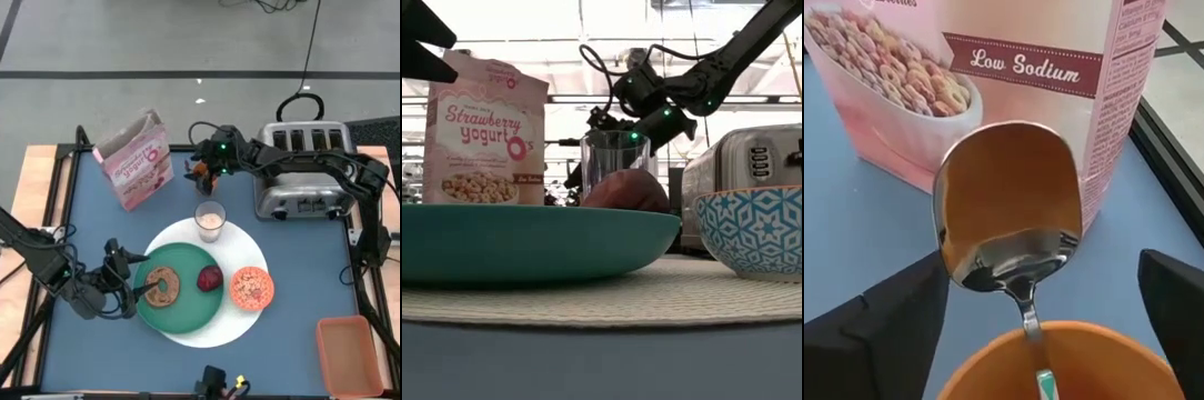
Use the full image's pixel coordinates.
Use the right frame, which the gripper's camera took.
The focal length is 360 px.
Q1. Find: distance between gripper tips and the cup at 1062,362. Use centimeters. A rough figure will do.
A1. 3 cm

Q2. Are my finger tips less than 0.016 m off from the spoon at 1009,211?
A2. no

